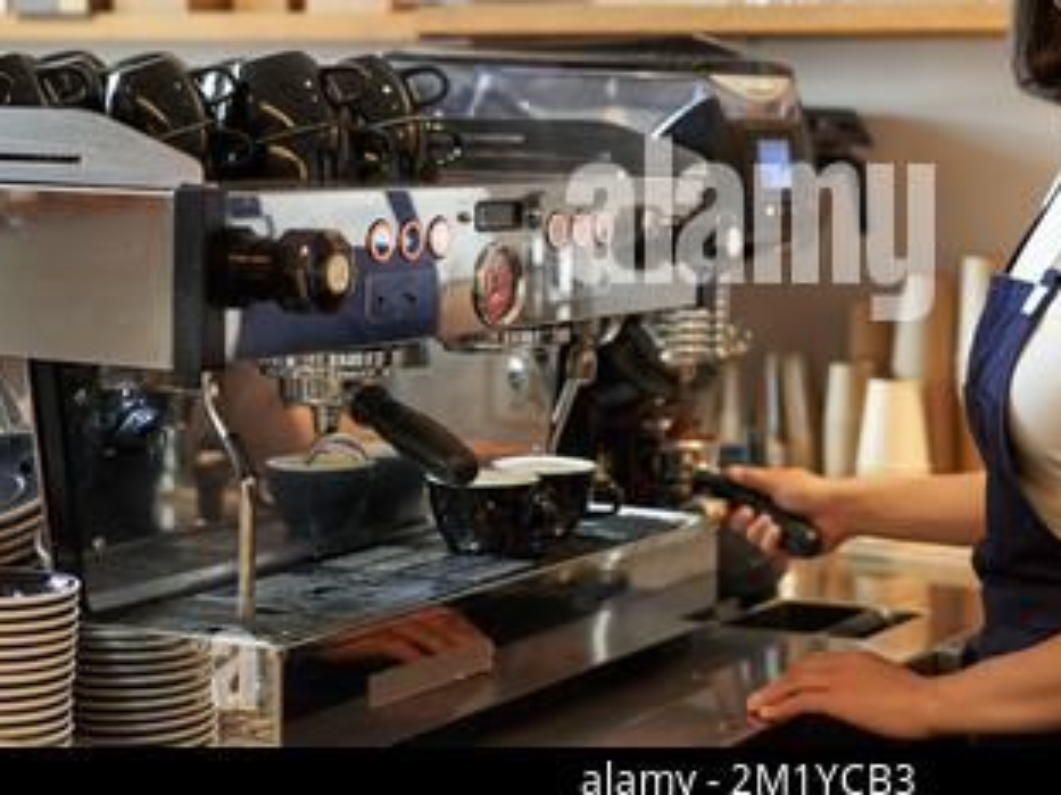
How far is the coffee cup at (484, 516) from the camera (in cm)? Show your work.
Opposite edges: (429, 508), (540, 508)
Real size ≈ 9.7 cm
Size in pixels = 540 − 429 = 111 px
Focal length ≈ 2450 px
Depth = focal length × real size / size in pixels = 2450 × 9.7 / 111 = 214.1 cm
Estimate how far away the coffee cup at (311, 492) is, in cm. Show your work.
Opposite edges: (317, 447), (317, 553)
Real size ≈ 9.0 cm
Size in pixels = 553 − 447 = 106 px
Depth = focal length × real size / size in pixels = 2450 × 9.0 / 106 = 208.0 cm
